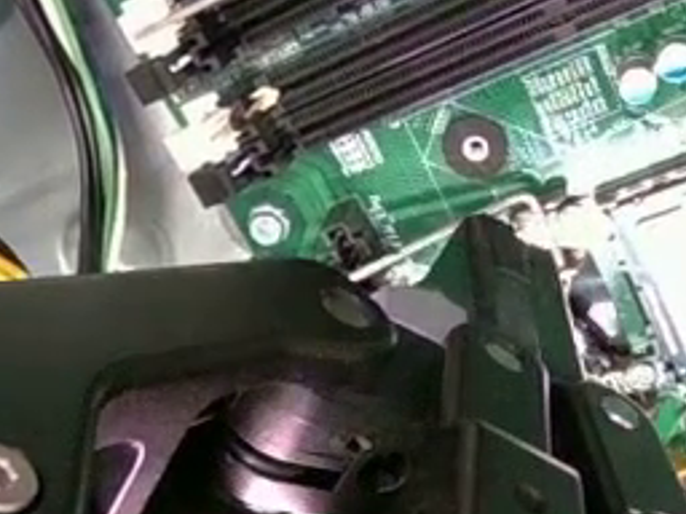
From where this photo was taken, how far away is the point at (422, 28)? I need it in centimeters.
18 cm
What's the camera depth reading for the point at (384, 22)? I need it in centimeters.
18 cm
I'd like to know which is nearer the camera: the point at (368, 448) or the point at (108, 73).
the point at (368, 448)
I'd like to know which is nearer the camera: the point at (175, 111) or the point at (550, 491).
the point at (550, 491)
